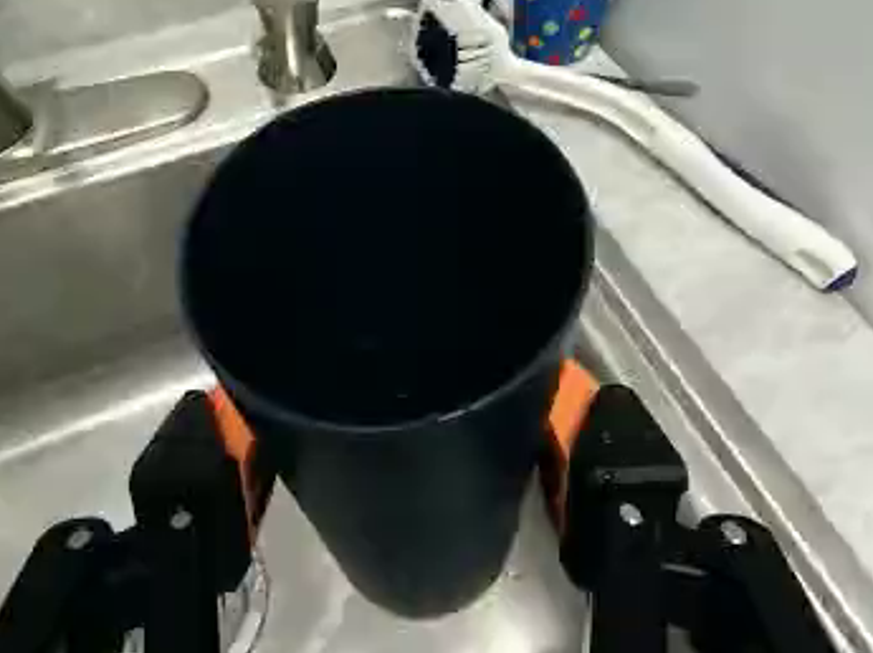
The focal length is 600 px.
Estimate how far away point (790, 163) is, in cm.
32.9
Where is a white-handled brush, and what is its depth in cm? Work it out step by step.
Location: (459, 49)
Endpoints: (418, 19), (850, 248)
Size in the image = sqrt((850 - 418)**2 + (248 - 19)**2) = 489 px
Actual size ~ 27.4 cm
Depth = focal length * actual size / size in the image = 600 * 27.4 / 489 = 33.6 cm
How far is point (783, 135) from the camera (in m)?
0.33
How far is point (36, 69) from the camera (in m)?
0.42
